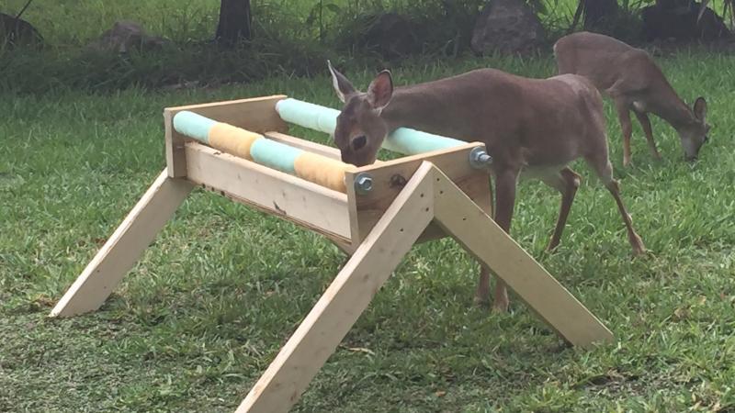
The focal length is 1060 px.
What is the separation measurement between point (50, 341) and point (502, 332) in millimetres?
1784

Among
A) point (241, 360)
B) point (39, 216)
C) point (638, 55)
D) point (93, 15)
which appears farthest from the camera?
point (93, 15)

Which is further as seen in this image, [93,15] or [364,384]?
[93,15]

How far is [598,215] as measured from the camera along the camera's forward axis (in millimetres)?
5285

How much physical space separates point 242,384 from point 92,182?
300 cm

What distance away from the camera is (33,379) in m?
3.85

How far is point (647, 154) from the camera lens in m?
6.70

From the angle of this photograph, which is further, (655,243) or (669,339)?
(655,243)

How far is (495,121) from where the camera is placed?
14.2 feet

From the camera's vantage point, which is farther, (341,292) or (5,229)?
(5,229)

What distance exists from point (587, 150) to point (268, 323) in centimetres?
161

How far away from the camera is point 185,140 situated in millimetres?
4574

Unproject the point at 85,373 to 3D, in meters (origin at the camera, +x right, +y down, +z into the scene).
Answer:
(-1.03, 0.62, 3.88)

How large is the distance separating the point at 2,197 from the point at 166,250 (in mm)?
1438

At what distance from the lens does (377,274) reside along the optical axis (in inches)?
130

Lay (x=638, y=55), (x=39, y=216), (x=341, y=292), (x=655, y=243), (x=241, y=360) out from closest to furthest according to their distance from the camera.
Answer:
(x=341, y=292) → (x=241, y=360) → (x=655, y=243) → (x=39, y=216) → (x=638, y=55)

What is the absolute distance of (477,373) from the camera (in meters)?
3.72

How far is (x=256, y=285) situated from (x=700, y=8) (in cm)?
699

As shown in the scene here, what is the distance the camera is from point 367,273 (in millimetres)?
3289

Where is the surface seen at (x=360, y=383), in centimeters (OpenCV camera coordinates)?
(-2, 62, 370)

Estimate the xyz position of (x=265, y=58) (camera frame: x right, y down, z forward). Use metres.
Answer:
(-0.98, -1.42, 10.09)

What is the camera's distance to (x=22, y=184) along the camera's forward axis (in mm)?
6324

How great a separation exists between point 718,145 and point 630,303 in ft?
9.11
